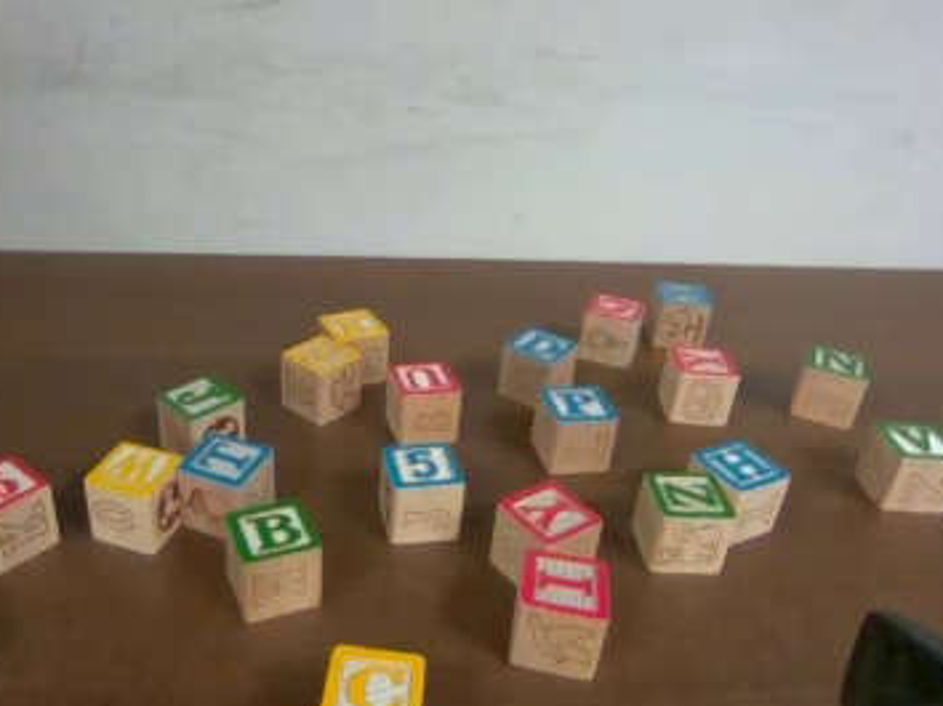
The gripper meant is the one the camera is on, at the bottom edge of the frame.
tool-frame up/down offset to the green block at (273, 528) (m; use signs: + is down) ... 0.123
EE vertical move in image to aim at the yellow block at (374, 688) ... down
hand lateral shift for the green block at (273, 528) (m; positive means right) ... -0.034
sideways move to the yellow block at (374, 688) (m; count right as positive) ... 0.003
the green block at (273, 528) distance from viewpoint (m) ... 0.325
